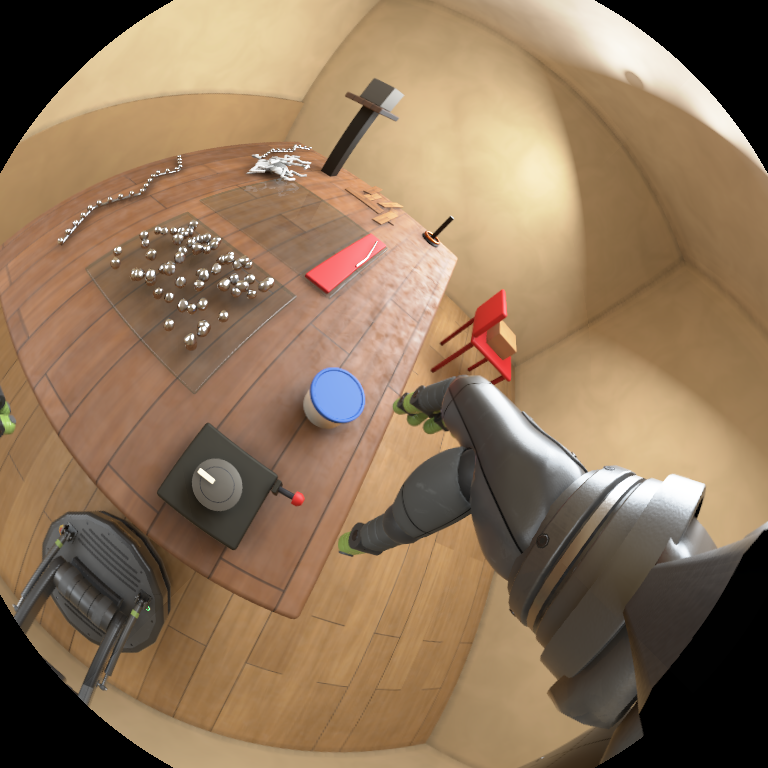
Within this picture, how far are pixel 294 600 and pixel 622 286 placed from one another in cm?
325.8

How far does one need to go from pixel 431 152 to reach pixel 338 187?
148.1 centimetres

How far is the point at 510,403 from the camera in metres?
0.108

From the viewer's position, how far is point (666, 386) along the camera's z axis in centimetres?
111.0

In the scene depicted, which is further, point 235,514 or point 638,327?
point 638,327

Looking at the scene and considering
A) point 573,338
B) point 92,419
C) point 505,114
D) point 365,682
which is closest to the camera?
point 92,419

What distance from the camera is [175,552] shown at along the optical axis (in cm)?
25.6

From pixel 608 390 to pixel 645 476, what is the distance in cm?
85.1

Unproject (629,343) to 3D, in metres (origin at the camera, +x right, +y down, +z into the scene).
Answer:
(2.182, -0.360, 1.606)

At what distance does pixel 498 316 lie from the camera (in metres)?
1.475

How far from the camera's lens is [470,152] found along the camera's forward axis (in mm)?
1591

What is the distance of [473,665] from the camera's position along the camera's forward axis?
0.952 m

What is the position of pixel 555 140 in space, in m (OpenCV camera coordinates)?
(1.446, -2.053, 1.190)

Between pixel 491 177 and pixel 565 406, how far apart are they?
215.3cm

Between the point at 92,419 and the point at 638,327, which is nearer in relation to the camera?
the point at 92,419

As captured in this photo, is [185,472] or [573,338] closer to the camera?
[185,472]

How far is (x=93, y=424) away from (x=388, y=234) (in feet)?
3.870

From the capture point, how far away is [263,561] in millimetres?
331

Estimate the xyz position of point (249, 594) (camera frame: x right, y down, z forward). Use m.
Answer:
(-0.216, 0.338, 0.289)

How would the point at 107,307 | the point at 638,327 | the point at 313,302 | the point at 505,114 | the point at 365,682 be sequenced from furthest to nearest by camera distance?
the point at 638,327 → the point at 505,114 → the point at 365,682 → the point at 313,302 → the point at 107,307

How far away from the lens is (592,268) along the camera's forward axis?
183.9cm

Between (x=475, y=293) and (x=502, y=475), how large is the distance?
2.860m

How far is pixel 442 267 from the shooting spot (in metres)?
1.181
